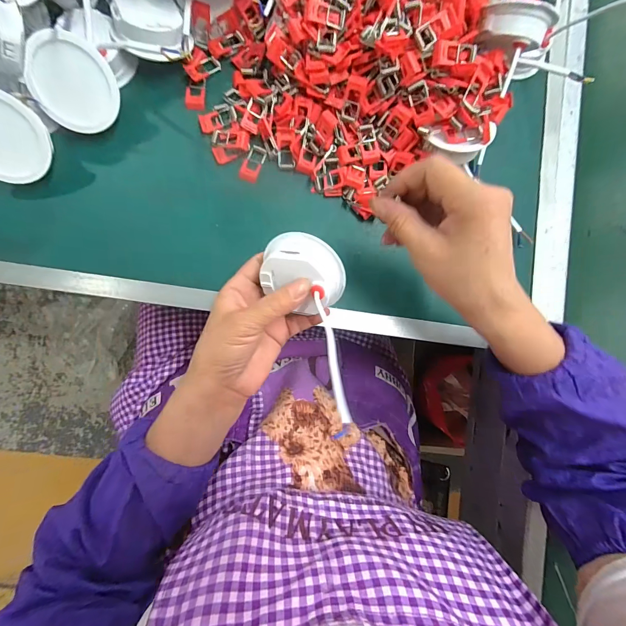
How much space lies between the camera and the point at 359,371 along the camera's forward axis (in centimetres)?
40.8

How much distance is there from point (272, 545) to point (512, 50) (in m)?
0.46

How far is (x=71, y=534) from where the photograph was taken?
22.8 cm

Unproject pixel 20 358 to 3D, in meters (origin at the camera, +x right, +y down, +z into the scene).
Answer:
(-0.954, 0.147, 1.025)

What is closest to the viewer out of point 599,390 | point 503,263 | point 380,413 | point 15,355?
point 503,263

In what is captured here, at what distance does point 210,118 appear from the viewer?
0.32m

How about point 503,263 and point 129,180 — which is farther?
point 129,180

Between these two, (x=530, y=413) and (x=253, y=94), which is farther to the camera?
(x=253, y=94)

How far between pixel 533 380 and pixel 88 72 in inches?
17.38

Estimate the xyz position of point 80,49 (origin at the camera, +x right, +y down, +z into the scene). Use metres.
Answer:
(-0.196, -0.222, 0.265)

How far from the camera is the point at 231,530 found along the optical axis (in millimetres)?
206

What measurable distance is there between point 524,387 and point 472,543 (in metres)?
0.12

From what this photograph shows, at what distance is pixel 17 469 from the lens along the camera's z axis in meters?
1.06

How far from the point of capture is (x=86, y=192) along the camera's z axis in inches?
12.13

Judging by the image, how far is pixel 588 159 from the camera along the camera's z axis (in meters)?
0.51

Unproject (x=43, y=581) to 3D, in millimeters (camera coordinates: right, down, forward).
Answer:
(-192, 191, 224)

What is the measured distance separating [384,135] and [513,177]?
0.535ft

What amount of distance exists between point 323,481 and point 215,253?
0.24 metres

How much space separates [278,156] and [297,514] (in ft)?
1.04

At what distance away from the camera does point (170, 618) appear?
0.17 meters

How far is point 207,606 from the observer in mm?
169

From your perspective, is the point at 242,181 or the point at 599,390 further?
the point at 242,181

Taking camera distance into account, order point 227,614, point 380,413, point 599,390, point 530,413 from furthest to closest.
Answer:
point 380,413 → point 530,413 → point 599,390 → point 227,614
